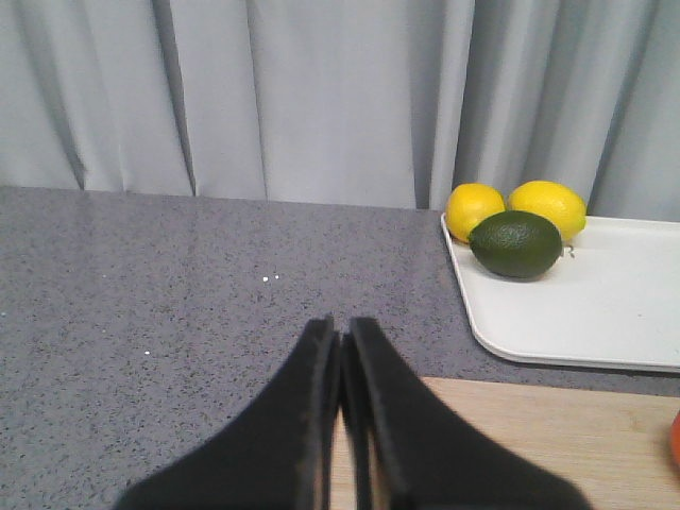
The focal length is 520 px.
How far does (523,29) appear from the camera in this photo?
0.577m

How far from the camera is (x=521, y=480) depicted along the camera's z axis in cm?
6.0

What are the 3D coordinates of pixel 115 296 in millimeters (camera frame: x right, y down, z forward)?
(-199, 58, 462)

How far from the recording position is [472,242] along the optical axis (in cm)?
51.3

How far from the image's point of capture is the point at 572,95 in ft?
2.051

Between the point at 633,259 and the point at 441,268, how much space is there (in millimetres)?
215

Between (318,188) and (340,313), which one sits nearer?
(340,313)

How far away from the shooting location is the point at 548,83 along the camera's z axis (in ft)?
2.103

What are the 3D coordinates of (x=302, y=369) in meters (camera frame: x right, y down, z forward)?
(-0.007, 0.025, 0.094)

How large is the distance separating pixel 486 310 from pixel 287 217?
0.261 meters

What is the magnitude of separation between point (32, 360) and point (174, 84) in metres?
0.335

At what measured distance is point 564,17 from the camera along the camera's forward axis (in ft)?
1.983

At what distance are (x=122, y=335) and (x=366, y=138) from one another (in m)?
0.347

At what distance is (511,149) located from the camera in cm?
66.3

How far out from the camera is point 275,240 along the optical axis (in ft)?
1.865

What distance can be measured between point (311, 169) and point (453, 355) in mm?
310

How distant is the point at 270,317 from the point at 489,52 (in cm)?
39.7

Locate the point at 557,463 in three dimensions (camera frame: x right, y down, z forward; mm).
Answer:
(129, 138, 313)

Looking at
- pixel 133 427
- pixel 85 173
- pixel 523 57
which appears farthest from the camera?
pixel 85 173

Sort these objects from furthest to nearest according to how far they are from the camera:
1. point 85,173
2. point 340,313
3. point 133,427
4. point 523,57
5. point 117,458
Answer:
1. point 85,173
2. point 523,57
3. point 340,313
4. point 133,427
5. point 117,458

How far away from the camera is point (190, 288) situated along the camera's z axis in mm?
480

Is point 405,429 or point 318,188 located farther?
point 318,188

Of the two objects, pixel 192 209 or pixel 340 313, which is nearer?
pixel 340 313
